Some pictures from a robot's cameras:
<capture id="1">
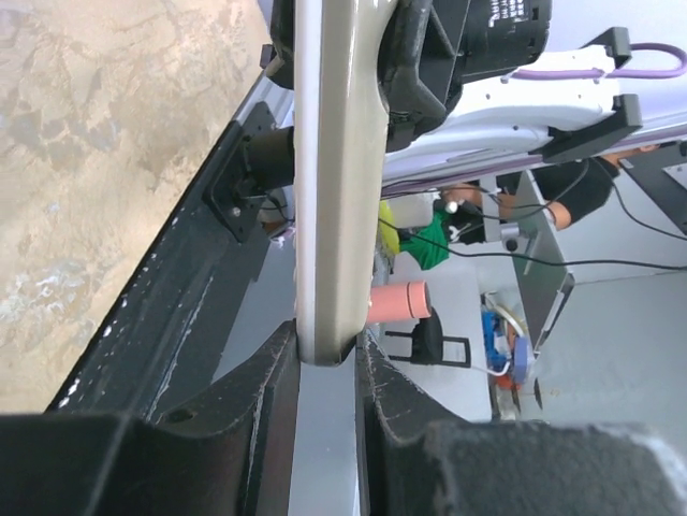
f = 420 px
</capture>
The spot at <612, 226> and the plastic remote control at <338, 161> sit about 2717 millimeters from each other.
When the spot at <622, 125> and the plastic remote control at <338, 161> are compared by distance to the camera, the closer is the plastic remote control at <338, 161>.
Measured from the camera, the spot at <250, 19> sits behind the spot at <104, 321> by 268 millimeters.
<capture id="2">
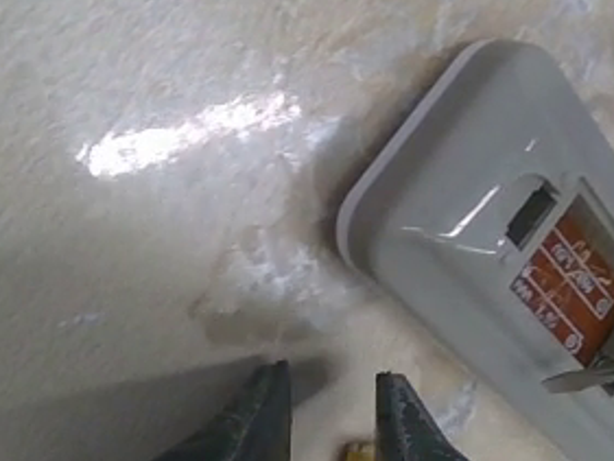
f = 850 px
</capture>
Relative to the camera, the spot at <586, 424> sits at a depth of 169 millimeters.
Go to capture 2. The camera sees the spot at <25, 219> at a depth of 122 millimeters.
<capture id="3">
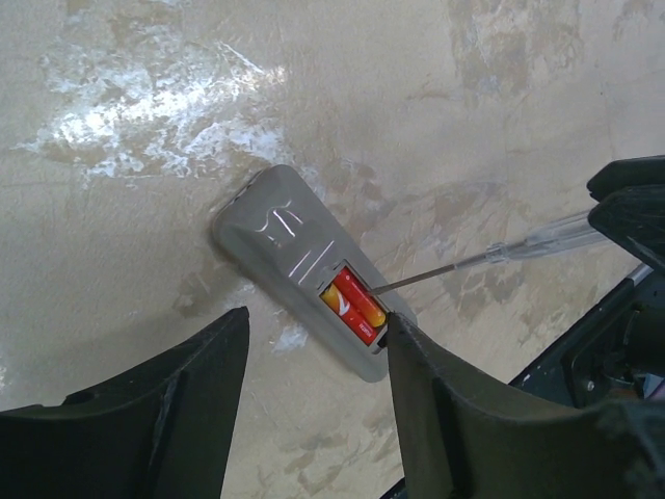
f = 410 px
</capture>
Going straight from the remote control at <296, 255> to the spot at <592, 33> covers 311 millimeters.
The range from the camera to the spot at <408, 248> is 252 millimeters.
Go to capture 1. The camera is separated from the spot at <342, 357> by 132 millimeters.
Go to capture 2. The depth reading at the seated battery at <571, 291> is 156 millimeters.
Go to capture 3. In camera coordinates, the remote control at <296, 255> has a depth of 189 millimeters.
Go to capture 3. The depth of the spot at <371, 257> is 238 millimeters.
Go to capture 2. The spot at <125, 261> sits 131 millimeters from the camera.
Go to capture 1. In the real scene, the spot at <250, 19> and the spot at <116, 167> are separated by 352 millimeters, point to point.
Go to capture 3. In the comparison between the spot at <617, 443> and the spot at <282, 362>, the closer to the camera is the spot at <617, 443>.
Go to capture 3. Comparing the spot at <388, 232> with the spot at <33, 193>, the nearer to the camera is the spot at <33, 193>.
